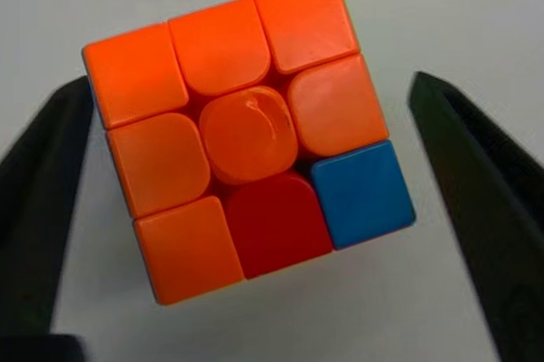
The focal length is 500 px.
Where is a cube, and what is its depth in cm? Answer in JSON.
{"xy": [233, 87], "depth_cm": 10.4}
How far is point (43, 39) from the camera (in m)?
0.166
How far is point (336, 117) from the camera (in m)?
0.103
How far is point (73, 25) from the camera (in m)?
0.167
